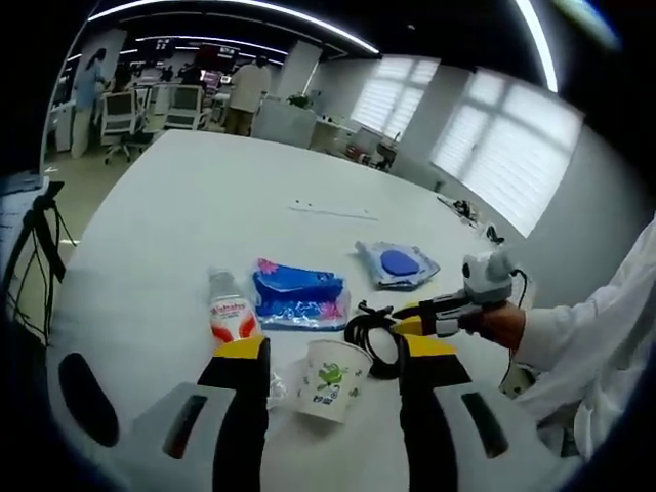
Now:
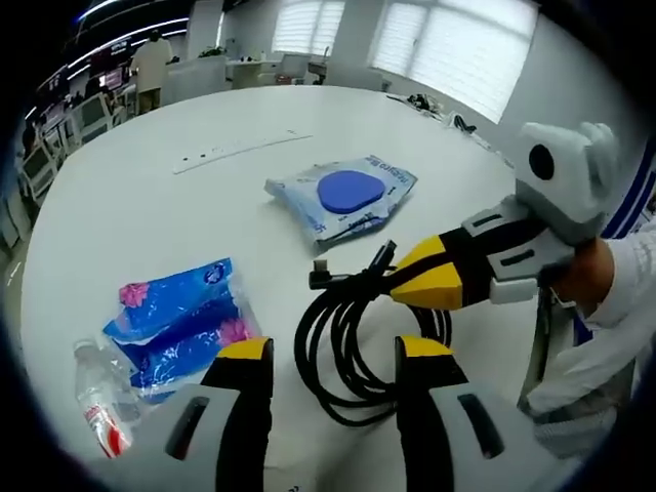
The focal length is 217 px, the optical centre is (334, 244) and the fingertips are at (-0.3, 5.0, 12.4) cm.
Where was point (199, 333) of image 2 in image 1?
[311, 301]
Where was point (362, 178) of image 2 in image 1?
[406, 258]
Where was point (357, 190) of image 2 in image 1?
[402, 264]
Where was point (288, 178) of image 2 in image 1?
[367, 244]
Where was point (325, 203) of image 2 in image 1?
[384, 265]
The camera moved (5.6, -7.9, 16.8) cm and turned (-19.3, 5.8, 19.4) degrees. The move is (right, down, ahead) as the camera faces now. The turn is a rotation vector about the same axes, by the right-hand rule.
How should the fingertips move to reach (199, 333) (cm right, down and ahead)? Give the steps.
Match in image 1: (311, 301)
Lens distortion: too large to triangulate
Depth by eye ≈ 13.4 cm
Right of the camera ≈ -10.5 cm
Down from the camera ≈ 7.0 cm
Offset = (right, down, depth) − fingertips = (-10.5, 7.0, 13.4) − (-0.3, 5.0, 12.4) = (-10.2, 2.0, 1.0) cm
Is that point where the fingertips would close? no
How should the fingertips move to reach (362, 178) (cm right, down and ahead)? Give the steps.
Match in image 1: (406, 258)
Lens distortion: too large to triangulate
Depth by eye ≈ 31.0 cm
Right of the camera ≈ 4.2 cm
Down from the camera ≈ -9.7 cm
Offset = (right, down, depth) − fingertips = (4.2, -9.7, 31.0) − (-0.3, 5.0, 12.4) = (4.5, -14.7, 18.6) cm
Is that point where the fingertips would close? no
